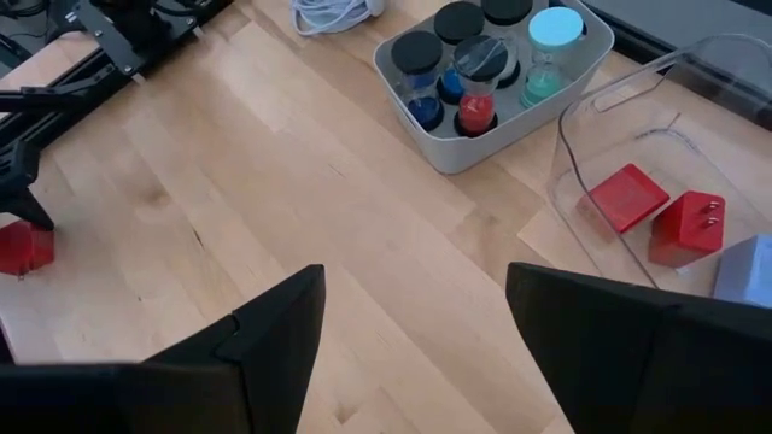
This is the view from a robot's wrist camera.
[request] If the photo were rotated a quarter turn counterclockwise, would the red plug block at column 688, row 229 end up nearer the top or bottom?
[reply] top
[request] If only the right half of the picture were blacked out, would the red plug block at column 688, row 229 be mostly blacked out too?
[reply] yes
